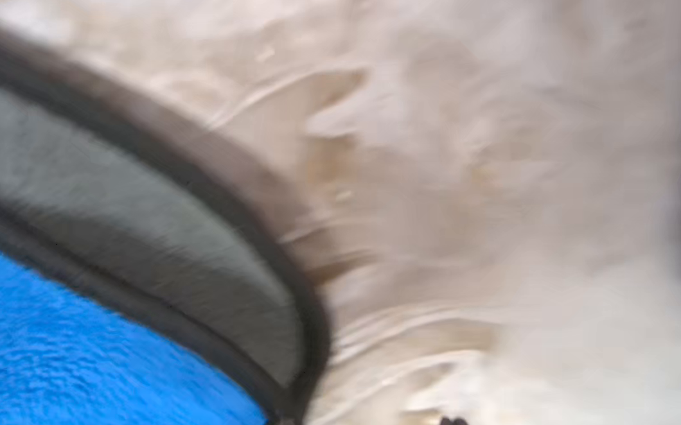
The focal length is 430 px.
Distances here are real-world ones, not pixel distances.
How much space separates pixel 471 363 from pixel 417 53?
9.8cm

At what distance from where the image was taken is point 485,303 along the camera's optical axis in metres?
0.142

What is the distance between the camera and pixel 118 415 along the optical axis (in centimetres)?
12.0

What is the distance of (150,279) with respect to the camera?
11.9 centimetres

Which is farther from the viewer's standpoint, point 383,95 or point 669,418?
point 669,418

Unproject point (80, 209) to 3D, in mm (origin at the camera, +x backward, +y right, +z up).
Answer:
(-112, -64, 1)

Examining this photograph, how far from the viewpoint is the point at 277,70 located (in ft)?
0.360

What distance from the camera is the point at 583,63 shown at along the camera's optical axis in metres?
0.124

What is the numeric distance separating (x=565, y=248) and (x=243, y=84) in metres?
0.113

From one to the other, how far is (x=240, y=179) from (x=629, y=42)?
122mm

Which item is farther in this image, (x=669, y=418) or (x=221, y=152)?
(x=669, y=418)

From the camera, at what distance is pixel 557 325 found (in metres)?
0.150

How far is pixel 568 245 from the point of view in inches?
5.56

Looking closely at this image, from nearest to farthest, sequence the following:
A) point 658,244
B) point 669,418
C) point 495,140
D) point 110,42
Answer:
point 110,42, point 495,140, point 658,244, point 669,418

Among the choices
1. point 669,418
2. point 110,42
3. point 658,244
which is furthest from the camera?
point 669,418

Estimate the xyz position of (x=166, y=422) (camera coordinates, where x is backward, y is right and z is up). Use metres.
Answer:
(-0.124, -0.047, -0.053)

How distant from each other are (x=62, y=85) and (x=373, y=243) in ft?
0.281

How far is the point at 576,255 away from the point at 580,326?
27mm

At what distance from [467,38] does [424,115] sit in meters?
0.023

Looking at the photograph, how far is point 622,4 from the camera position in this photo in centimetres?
12.1

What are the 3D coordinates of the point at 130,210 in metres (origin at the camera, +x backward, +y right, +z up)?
(-0.114, -0.053, 0.001)

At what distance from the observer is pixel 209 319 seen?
4.94 inches

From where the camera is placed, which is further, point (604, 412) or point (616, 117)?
point (604, 412)
